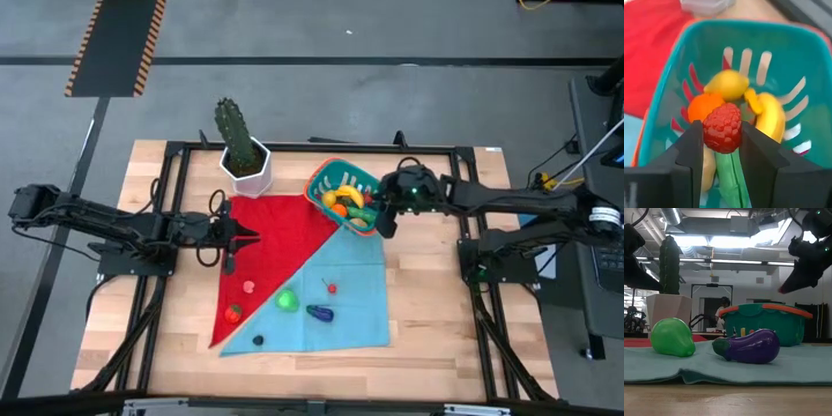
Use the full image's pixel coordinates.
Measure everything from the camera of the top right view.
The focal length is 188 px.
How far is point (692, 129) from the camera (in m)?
0.09
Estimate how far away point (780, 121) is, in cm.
22.5
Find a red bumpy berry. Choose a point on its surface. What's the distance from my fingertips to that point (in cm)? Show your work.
Where the fingertips would meet: pixel (720, 135), depth ≈ 10.9 cm
Red bumpy berry: pixel (721, 127), depth ≈ 9.8 cm
Ahead = object depth − fingertip depth = 9.8 − 10.9 = -1.1 cm
Right of the fingertips ≈ -0.1 cm
Down from the fingertips ≈ -0.6 cm
Distance = √(ahead² + right² + down²) = √((-1.1)² + (-0.1)² + (-0.6)²) = 1.3 cm
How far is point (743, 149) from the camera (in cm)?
9.3
